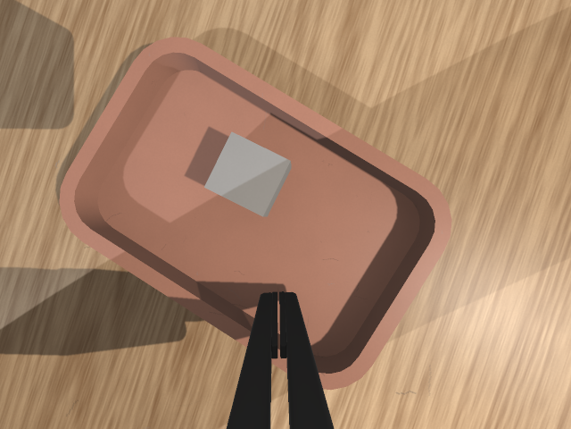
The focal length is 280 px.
How far into the scene is the block at pixel x=249, y=174, counting from the camera?
=> The depth is 11.8 cm.
Determine the distance from the block at pixel x=249, y=174 to the spot at x=483, y=79.
=> 12.0 cm
What's the z-distance of the tray at pixel x=228, y=255 from the camera?
=> It's 13.6 cm away.
How far does the spot at x=524, y=188 sit from the tray at pixel x=228, y=255?
=> Approximately 14.3 cm.
